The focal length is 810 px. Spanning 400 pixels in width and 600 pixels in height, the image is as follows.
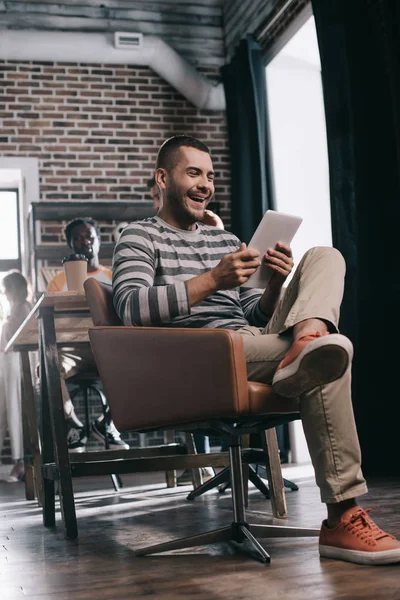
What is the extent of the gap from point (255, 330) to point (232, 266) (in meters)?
0.31

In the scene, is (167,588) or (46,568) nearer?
(167,588)

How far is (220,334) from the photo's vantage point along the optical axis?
6.26 ft

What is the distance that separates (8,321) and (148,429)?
12.3 ft

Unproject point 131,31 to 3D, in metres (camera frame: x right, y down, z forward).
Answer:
(-0.53, -2.08, 6.31)

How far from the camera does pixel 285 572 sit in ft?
6.06

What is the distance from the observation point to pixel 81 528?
2828 mm

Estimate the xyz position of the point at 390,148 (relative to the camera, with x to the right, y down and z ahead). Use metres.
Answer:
(0.97, -0.77, 4.14)

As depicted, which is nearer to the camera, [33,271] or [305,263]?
[305,263]

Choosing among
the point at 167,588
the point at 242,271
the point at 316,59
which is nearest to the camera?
the point at 167,588

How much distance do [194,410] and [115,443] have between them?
271cm

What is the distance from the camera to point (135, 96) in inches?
255

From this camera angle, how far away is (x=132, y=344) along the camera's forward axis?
2.02 m

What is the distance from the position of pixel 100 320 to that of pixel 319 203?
3.78m

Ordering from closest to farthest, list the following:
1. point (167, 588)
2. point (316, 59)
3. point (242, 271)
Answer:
point (167, 588), point (242, 271), point (316, 59)

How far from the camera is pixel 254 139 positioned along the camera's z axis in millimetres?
5859

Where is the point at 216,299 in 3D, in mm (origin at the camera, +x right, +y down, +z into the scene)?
(49, -1, 2398)

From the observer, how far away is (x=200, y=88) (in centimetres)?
639

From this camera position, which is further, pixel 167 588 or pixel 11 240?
pixel 11 240

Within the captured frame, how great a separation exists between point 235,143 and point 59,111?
1.39 m

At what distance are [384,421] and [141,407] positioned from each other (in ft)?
7.87

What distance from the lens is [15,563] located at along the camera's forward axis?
2.19 meters

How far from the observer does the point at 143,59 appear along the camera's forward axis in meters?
6.36
